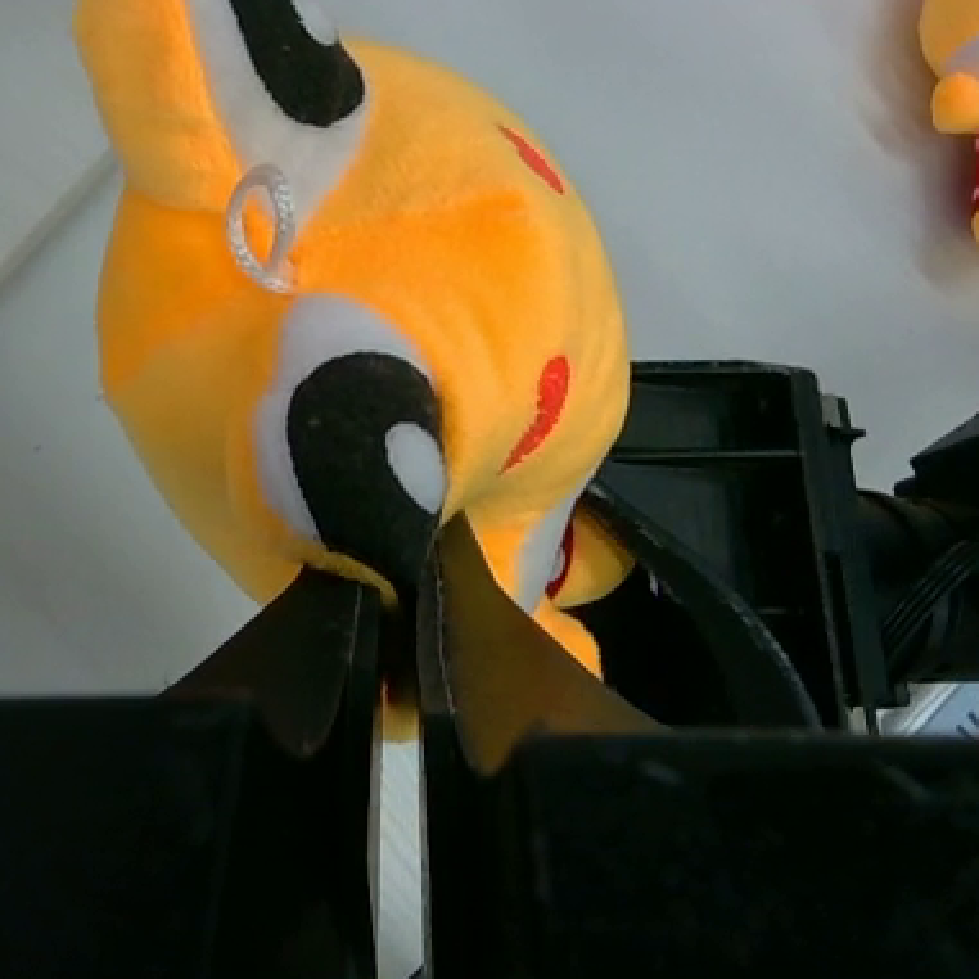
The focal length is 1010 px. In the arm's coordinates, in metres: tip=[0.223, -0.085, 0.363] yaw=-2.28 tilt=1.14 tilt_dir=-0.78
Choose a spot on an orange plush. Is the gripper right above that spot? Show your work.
Orange plush: pixel (366, 332)
Going straight down, the gripper lands at: (399, 526)
Error right in the image ≈ -0.009 m
Error up in the image ≈ 0.017 m
Image right, in the arm's axes = (cos(yaw), sin(yaw)) = (cos(-2.28), sin(-2.28)) = (-0.651, -0.759)
Image up, in the arm's axes = (-sin(yaw), cos(yaw)) = (0.759, -0.651)
Move = error right × image right + error up × image up = -0.009 × (-0.651, -0.759) + 0.017 × (0.759, -0.651) = (0.019, -0.004) m
New position = tip + move = (0.223, -0.085) + (0.019, -0.004) = (0.242, -0.089) m
Length of the move = √(0.019² + (-0.004)²) = 0.019 m
Lined up (within 0.02 m)? 0.019 < 0.02, so yes
